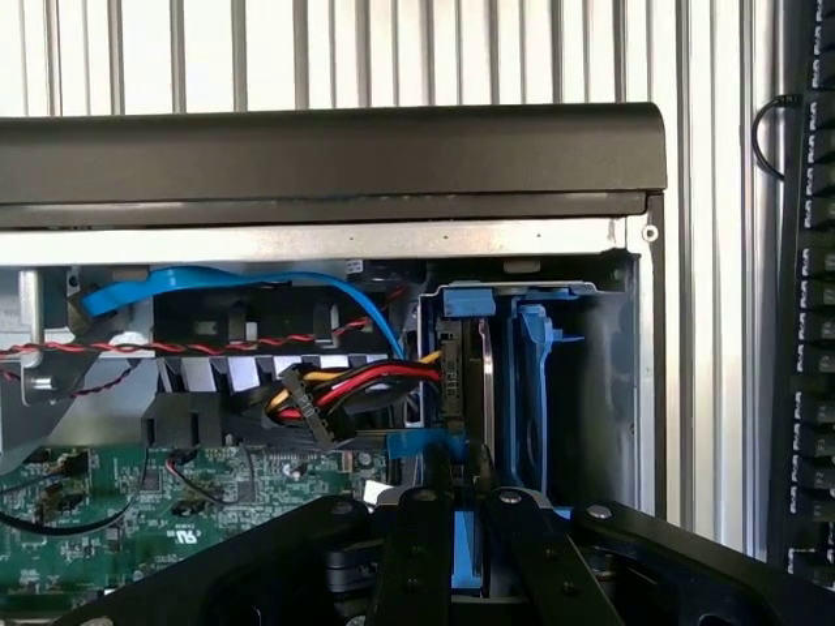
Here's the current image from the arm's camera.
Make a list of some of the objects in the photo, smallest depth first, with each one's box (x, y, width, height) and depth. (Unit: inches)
- black power connector cable: [0, 449, 150, 88]; 11.7 in
- black power connector cable: [164, 445, 92, 61]; 11.9 in
- green circuit board: [0, 447, 386, 167]; 12.4 in

